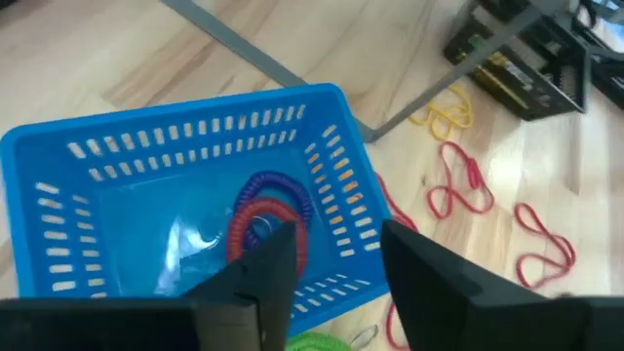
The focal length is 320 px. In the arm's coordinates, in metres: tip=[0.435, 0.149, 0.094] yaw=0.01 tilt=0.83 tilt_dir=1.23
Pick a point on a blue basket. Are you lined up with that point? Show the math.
Blue basket: at (58, 167)
Going straight down, the gripper lands at: (274, 270)
Offset right in the image ≈ -0.112 m
Offset up in the image ≈ 0.037 m
Image right, in the arm's axes = (cos(yaw), sin(yaw)) = (cos(0.01), sin(0.01)) = (1.000, 0.010)
Image up, in the arm's axes = (-sin(yaw), cos(yaw)) = (-0.010, 1.000)
Move = offset right · image right + offset up · image up = -0.112 · (1.000, 0.010) + 0.037 · (-0.010, 1.000) = (-0.112, 0.036) m
New position = tip + move = (0.435, 0.149) + (-0.112, 0.036) = (0.323, 0.185) m
Length of the move = √((-0.112)² + 0.036²) = 0.118 m
Lined up (within 0.02 m)? 0.118 ≥ 0.02, so no
